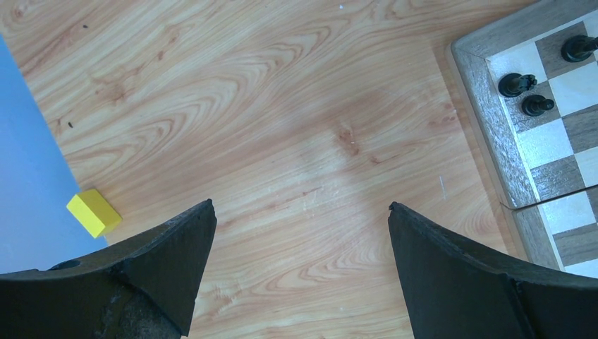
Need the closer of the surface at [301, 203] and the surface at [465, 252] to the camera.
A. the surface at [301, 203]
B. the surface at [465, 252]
B.
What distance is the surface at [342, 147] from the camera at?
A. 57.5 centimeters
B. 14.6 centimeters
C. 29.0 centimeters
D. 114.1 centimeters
C.
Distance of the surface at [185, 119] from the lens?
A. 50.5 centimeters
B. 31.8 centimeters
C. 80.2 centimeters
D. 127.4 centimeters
B.
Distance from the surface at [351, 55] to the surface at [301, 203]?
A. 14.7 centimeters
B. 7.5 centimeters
A.
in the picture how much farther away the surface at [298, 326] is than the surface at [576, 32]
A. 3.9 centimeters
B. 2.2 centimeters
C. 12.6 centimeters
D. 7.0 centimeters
C.
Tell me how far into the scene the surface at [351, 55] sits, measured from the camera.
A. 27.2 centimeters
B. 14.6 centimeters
A.
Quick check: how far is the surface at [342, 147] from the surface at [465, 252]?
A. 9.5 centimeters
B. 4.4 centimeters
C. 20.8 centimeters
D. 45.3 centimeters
C.
